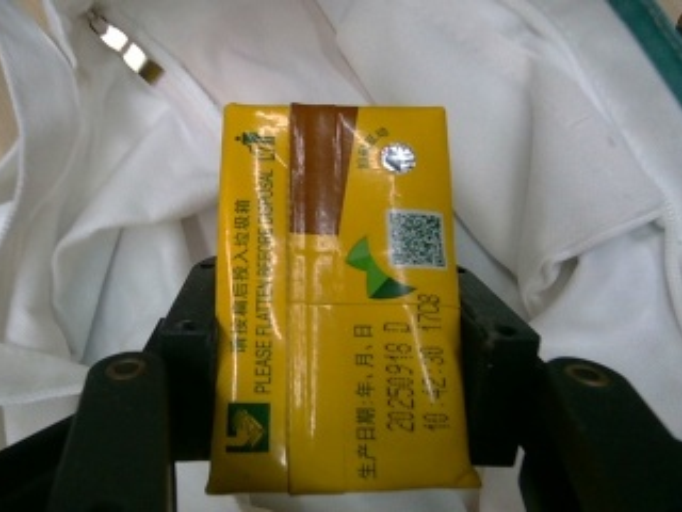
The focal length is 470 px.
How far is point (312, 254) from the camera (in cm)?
7.8
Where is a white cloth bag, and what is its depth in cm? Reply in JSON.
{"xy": [593, 188], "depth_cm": 14.9}
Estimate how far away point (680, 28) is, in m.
0.244
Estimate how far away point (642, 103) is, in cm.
15.7
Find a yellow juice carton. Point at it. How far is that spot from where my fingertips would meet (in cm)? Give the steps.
Where the fingertips would meet: pixel (317, 283), depth ≈ 11.2 cm
Yellow juice carton: pixel (339, 397), depth ≈ 7.3 cm
Ahead = object depth - fingertip depth = 7.3 - 11.2 = -3.9 cm
Right of the fingertips ≈ 0.1 cm
Down from the fingertips ≈ 1.6 cm
Straight-line distance = √(ahead² + right² + down²) = √((-3.9)² + 0.1² + 1.6²) = 4.2 cm
